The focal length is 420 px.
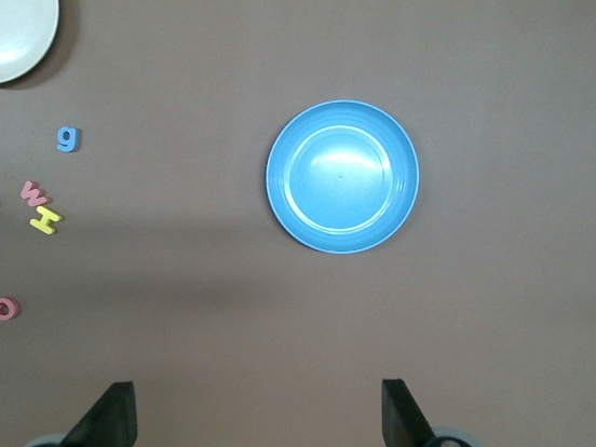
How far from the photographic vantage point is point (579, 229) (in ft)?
1.910

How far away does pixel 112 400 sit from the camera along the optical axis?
0.426 ft

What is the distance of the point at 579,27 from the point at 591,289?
353 millimetres

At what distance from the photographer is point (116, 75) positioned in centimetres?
54.4

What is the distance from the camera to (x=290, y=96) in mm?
554

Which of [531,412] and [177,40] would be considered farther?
[531,412]

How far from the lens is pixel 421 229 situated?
577 mm

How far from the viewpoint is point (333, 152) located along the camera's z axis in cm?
55.9

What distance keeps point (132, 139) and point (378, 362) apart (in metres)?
0.459

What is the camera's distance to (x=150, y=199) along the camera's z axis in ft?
1.845

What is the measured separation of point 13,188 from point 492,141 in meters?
0.652

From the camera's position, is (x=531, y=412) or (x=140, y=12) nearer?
(x=140, y=12)

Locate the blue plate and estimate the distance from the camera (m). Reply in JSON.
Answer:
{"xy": [342, 177], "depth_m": 0.563}

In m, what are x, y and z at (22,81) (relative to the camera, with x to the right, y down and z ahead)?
(-0.364, -0.187, 0.541)

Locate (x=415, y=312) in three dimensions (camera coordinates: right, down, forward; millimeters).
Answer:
(164, 126, 589)

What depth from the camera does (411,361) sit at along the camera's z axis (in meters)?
0.596

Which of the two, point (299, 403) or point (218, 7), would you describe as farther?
point (299, 403)

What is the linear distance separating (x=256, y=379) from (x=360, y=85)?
16.96 inches
